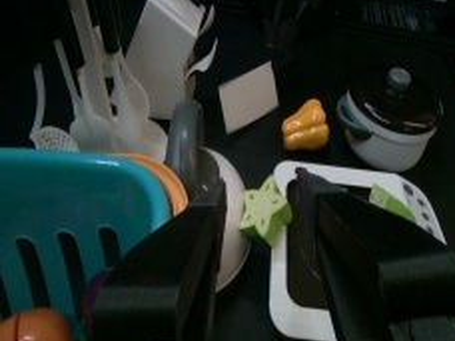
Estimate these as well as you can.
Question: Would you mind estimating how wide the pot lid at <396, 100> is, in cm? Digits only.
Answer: 8

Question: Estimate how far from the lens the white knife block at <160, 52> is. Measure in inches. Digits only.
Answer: 18

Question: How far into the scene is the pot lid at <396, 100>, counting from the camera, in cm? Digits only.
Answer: 44

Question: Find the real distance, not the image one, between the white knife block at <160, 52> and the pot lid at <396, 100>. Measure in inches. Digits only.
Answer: 13

